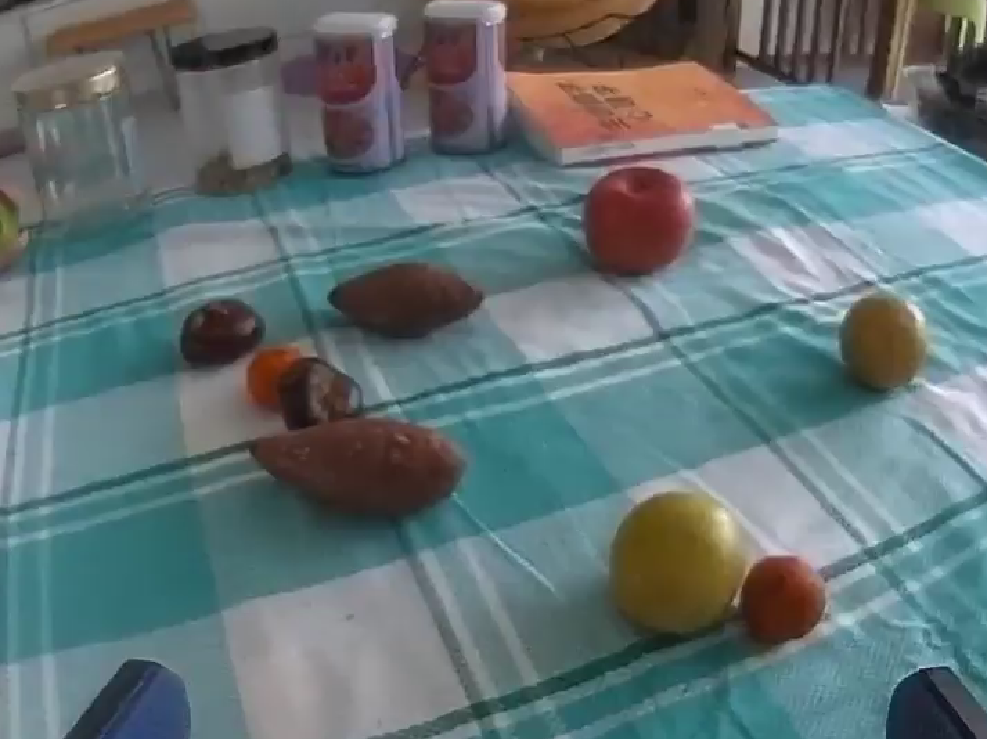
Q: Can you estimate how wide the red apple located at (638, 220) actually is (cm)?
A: Approximately 6.6 cm.
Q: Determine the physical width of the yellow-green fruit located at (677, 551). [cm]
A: Approximately 4.8 cm.
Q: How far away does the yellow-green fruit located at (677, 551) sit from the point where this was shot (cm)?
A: Approximately 29.4 cm.
